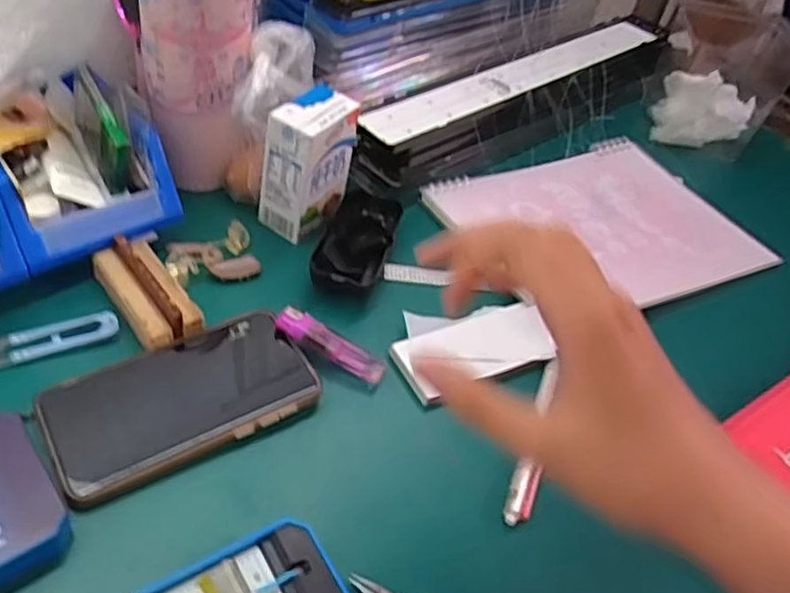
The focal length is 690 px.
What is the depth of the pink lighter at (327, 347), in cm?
46.8
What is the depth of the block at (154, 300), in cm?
48.2
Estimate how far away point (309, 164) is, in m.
0.530
